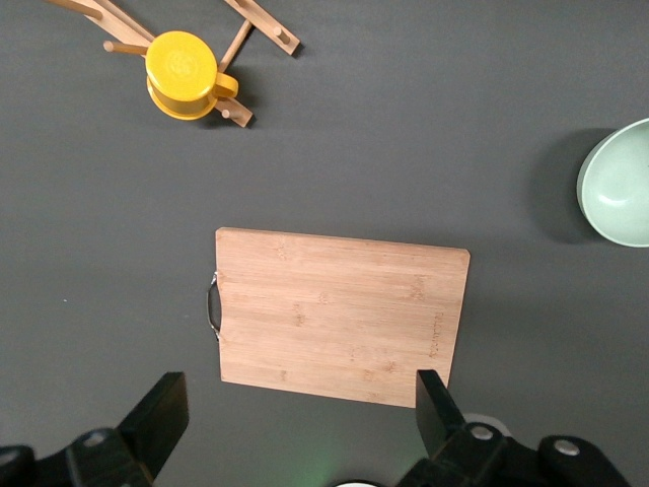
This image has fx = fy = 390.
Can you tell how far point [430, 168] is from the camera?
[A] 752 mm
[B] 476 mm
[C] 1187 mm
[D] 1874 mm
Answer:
[B] 476 mm
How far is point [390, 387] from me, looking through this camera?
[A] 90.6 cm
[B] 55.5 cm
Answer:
[B] 55.5 cm
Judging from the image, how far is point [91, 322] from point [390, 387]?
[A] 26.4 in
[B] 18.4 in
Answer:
[B] 18.4 in
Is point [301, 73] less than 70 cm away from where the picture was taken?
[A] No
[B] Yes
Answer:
[B] Yes
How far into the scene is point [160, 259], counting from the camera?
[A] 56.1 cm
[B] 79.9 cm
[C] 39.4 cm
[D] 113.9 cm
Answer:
[A] 56.1 cm
